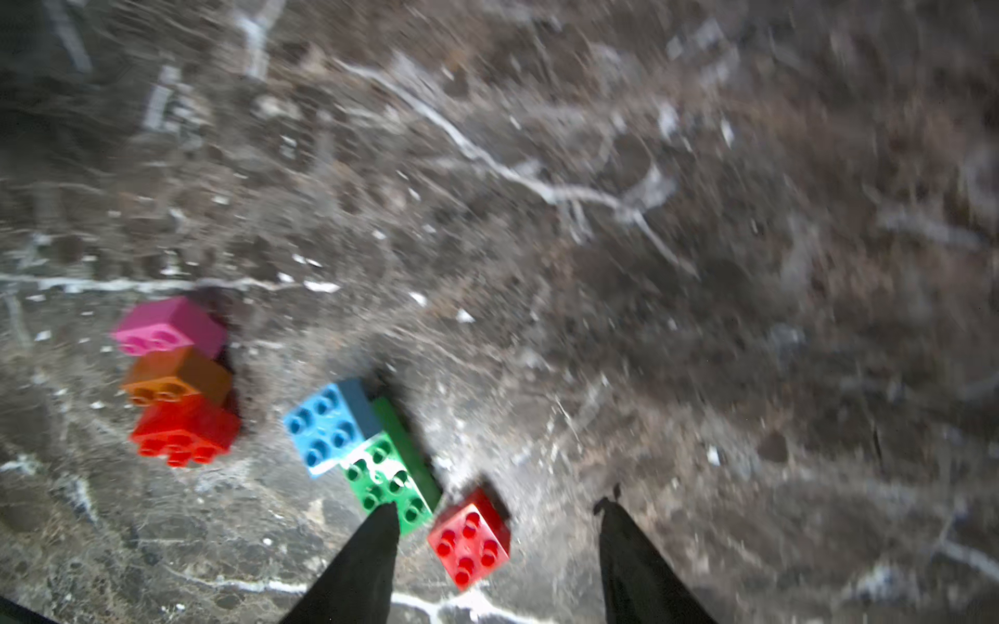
Q: Check the distance from my fingertips to the lego at column 164, row 326. Answer in m. Leave out the unit.
A: 0.192
Q: Check the distance from my fingertips to the light blue brick at column 334, row 421. Answer in m. Leave out the unit.
A: 0.104
